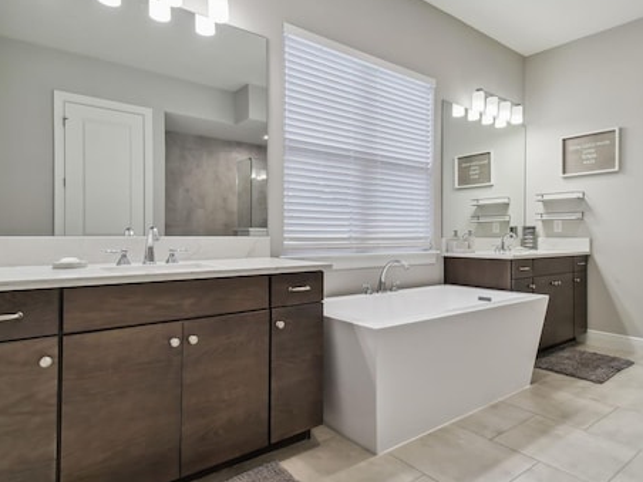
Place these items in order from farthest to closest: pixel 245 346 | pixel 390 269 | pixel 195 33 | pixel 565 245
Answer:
1. pixel 565 245
2. pixel 390 269
3. pixel 195 33
4. pixel 245 346

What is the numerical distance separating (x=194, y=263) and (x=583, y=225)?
3416mm

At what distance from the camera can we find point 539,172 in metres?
3.93

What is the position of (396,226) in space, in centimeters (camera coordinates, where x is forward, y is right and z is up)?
(311, 58, 11)

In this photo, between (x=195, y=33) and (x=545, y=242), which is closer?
(x=195, y=33)

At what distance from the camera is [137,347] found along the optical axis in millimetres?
1534

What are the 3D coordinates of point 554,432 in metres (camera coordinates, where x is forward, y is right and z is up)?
(1.93, 1.17, -0.96)

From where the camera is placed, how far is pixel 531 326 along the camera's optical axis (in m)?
2.48

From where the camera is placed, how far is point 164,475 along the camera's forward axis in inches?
62.0

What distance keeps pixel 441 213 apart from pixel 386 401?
1942 mm

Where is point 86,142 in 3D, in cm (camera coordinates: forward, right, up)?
(202, -104, 44)

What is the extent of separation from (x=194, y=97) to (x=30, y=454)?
5.59 feet

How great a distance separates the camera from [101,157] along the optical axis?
6.71 ft

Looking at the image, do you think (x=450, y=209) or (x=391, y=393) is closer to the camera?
(x=391, y=393)

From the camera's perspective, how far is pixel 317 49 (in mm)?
2720

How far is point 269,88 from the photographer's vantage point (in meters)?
2.51

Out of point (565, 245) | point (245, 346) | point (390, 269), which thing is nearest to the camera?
point (245, 346)

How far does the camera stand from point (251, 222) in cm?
242

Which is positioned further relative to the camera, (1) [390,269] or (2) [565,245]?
(2) [565,245]

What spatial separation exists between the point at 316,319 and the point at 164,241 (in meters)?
0.86

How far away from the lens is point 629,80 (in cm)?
330

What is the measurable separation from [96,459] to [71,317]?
477mm

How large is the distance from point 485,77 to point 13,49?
3.42 meters
